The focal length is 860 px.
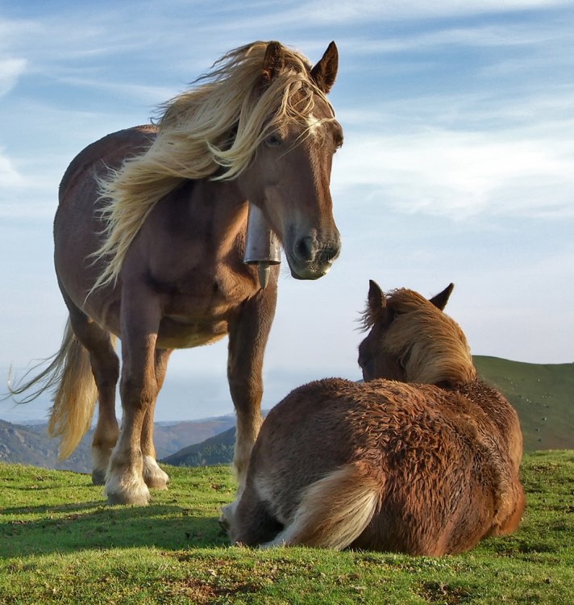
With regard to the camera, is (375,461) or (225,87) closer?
(375,461)

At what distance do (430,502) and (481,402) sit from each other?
1503 millimetres

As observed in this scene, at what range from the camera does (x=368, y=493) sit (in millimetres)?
5184

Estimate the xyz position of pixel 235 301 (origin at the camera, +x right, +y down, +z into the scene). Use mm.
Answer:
(-516, -12, 8500)

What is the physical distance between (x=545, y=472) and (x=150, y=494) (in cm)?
481

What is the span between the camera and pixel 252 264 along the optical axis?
827 centimetres

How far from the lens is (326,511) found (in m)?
5.18

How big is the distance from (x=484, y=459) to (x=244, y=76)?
3949mm

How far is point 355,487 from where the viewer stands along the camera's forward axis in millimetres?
5160

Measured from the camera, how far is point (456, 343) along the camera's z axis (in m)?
7.28

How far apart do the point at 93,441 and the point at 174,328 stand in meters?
2.84

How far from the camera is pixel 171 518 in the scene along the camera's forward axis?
779cm

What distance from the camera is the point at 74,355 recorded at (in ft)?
40.6

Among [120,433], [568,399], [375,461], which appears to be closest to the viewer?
[375,461]

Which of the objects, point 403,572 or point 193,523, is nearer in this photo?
point 403,572

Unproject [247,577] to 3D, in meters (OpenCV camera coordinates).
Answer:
(-0.22, 1.53, 4.77)

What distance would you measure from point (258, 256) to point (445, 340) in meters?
1.92

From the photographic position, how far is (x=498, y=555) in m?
6.24

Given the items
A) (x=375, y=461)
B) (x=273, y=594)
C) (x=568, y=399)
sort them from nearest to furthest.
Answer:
(x=273, y=594) → (x=375, y=461) → (x=568, y=399)

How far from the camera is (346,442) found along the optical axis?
546 centimetres

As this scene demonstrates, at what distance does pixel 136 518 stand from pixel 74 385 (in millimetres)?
5018

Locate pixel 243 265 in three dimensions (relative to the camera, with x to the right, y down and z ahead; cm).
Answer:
(-42, -36, 842)

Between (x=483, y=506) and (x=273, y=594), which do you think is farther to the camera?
(x=483, y=506)
